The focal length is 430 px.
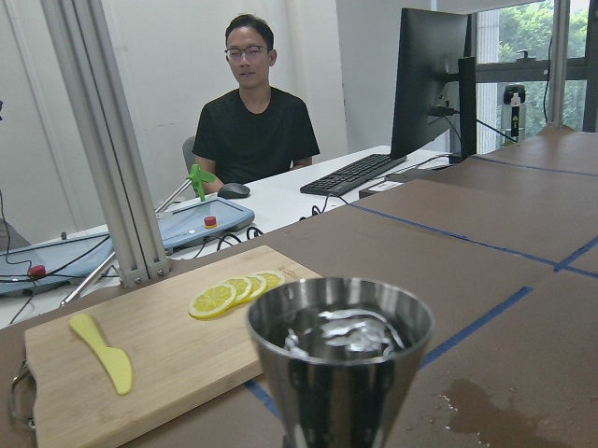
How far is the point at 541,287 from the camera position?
1.635ft

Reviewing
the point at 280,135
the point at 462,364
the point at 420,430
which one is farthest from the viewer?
the point at 280,135

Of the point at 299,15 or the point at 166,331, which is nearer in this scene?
the point at 166,331

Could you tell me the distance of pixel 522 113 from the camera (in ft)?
4.268

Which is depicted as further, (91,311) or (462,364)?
(91,311)

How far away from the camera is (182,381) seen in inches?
15.42

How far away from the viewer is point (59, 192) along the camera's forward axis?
226.5 centimetres

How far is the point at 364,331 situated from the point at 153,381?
321mm

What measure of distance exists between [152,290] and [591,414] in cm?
47.8

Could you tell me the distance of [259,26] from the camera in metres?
1.632

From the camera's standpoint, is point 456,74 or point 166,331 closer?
point 166,331

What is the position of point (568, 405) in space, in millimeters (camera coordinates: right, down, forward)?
(210, 140, 338)

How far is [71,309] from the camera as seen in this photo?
0.565m

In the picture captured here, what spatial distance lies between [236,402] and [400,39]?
2.637ft

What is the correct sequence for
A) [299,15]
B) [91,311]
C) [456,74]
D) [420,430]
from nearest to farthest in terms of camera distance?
[420,430]
[91,311]
[456,74]
[299,15]

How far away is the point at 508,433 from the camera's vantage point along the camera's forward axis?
32.0cm

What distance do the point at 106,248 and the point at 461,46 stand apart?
3.504 ft

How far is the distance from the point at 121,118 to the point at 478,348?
1.614ft

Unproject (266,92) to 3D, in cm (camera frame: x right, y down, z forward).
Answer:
(-13.1, -53.7, 174.4)

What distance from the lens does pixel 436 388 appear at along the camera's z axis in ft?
1.220

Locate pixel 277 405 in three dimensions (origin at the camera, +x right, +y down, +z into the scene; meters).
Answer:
(-0.006, 0.049, 0.119)

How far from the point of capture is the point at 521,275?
1.731ft

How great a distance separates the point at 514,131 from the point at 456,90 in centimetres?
23.6
